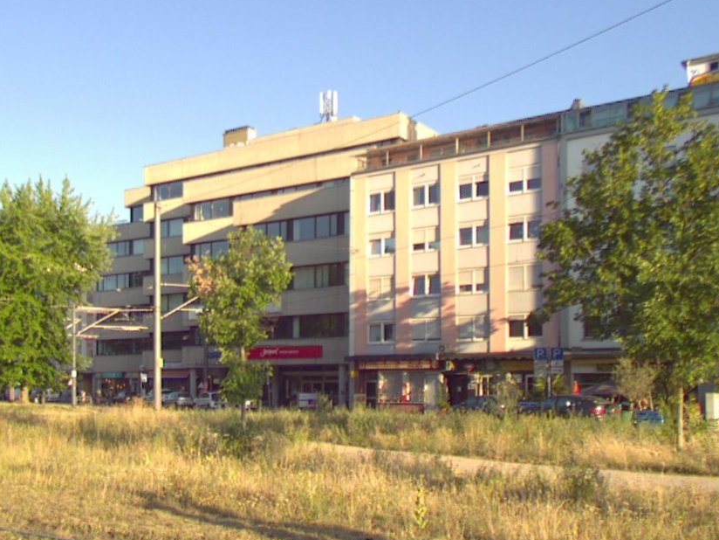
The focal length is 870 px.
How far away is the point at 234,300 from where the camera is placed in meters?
17.7

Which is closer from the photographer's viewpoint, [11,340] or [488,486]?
[488,486]

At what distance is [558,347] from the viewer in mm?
45365

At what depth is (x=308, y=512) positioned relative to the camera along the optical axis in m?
10.5

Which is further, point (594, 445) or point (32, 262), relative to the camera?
point (32, 262)

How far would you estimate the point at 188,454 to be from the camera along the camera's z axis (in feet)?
57.9

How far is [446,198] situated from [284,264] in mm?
43313

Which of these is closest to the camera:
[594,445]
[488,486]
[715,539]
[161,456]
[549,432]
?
[715,539]

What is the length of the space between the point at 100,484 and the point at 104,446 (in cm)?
780

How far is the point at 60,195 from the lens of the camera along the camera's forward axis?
201 ft

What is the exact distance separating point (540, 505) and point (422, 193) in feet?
162

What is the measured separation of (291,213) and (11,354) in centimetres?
2594

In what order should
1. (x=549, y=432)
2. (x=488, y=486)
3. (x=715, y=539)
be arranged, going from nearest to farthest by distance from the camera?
(x=715, y=539) → (x=488, y=486) → (x=549, y=432)

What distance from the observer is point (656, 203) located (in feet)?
142

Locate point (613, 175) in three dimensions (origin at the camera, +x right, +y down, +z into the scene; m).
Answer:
(10.88, -3.90, 42.11)

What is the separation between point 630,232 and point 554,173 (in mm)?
12796

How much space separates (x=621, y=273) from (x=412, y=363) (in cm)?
2054

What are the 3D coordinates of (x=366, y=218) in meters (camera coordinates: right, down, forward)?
(0.33, -3.40, 62.63)

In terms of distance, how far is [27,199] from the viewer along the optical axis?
188 feet

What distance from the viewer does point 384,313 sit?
200ft

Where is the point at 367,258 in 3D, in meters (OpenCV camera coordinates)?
(0.41, -0.77, 62.40)

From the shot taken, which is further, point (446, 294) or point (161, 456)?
point (446, 294)

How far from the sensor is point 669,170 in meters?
44.0
